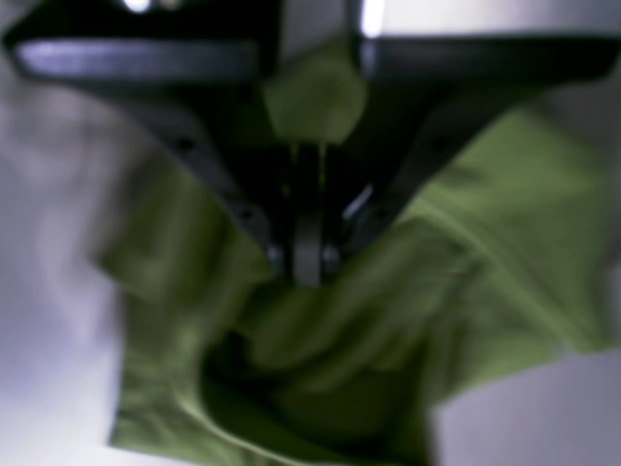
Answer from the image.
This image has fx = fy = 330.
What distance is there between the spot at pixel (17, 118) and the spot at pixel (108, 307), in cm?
About 11.0 cm apart.

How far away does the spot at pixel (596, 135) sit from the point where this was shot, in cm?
18.9 cm, roughly.

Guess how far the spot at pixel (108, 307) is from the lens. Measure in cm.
About 19.2 cm from the camera.

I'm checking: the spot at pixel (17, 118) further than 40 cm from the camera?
no

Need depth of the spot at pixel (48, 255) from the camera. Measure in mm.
I'd estimate 191 mm.

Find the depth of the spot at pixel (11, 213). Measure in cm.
The depth is 18.8 cm.

